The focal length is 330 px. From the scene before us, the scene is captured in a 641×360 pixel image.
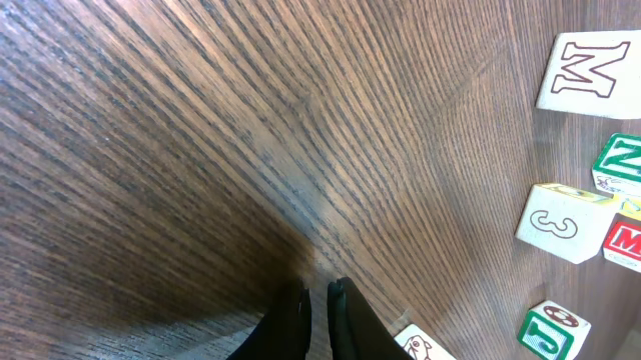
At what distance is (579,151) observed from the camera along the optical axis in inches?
7.41

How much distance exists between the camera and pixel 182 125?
6.5 centimetres

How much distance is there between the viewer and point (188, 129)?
66 millimetres

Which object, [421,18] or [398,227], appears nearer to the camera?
[421,18]

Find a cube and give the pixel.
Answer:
[420,347]

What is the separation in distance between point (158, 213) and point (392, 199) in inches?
2.76

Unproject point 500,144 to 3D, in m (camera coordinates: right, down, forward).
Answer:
(0.075, -0.015, 0.135)

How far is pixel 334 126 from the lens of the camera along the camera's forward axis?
8.5cm

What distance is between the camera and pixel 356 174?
0.313 feet

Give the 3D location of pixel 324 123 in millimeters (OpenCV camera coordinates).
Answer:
(0, -15, 83)

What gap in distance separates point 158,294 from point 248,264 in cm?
2.2

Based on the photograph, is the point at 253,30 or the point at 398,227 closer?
the point at 253,30

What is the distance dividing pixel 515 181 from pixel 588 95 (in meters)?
0.046

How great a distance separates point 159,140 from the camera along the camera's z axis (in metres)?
0.063

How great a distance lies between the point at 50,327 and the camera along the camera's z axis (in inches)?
2.49

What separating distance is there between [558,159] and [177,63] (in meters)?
0.193

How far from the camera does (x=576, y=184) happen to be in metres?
0.203
